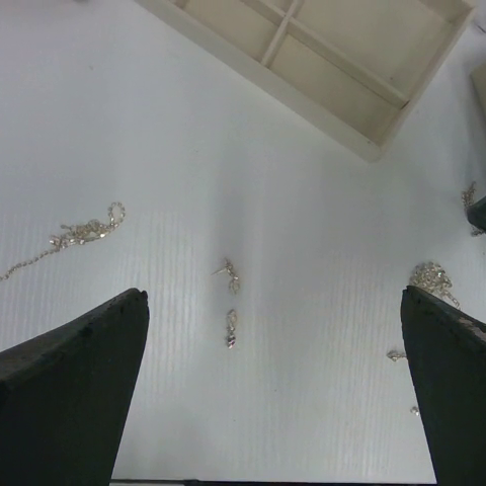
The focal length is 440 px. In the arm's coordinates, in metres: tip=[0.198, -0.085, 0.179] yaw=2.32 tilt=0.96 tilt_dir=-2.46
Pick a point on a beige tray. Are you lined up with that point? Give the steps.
Beige tray: pixel (288, 99)
Going straight down, the gripper lands at: (252, 286)
Offset right in the picture ≈ 0.025 m
Offset up in the picture ≈ 0.135 m
Picture right, in the arm's axes = (cos(yaw), sin(yaw)) = (cos(2.32), sin(2.32)) = (-0.681, 0.732)
Picture up, in the arm's axes = (-sin(yaw), cos(yaw)) = (-0.732, -0.681)
Move = offset right × picture right + offset up × picture up = 0.025 × (-0.681, 0.732) + 0.135 × (-0.732, -0.681) = (-0.116, -0.074) m
Target = tip + move = (0.198, -0.085) + (-0.116, -0.074) = (0.082, -0.159) m
Length of the move = √((-0.116)² + (-0.074)²) = 0.138 m
Lined up (within 0.02 m)? 0.138 ≥ 0.02, so no
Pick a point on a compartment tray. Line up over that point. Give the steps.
Compartment tray: pixel (329, 51)
Going straight down, the gripper lands at: (252, 286)
Offset right in the picture ≈ 0.055 m
Offset up in the picture ≈ 0.170 m
Picture right, in the arm's axes = (cos(yaw), sin(yaw)) = (cos(2.32), sin(2.32)) = (-0.681, 0.732)
Picture up, in the arm's axes = (-sin(yaw), cos(yaw)) = (-0.732, -0.681)
Move = offset right × picture right + offset up × picture up = 0.055 × (-0.681, 0.732) + 0.170 × (-0.732, -0.681) = (-0.162, -0.076) m
Target = tip + move = (0.198, -0.085) + (-0.162, -0.076) = (0.036, -0.161) m
Length of the move = √((-0.162)² + (-0.076)²) = 0.179 m
Lined up before moving (within 0.02 m)? 0.179 ≥ 0.02, so no
